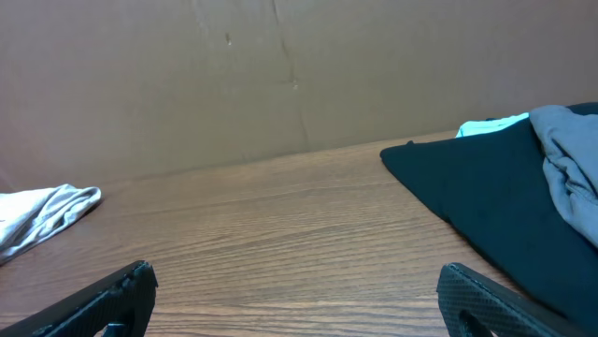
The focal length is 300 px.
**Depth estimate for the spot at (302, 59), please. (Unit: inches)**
Around 22.5 inches.

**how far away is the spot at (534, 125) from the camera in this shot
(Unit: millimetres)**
Estimated at 435 millimetres.

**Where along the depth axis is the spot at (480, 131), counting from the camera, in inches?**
Approximately 20.5 inches.

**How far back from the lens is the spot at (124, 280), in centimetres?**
Roughly 7.9 centimetres.

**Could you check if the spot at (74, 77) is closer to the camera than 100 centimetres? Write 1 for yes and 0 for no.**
1

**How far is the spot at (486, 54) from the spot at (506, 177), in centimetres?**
They're about 26.9 centimetres apart.

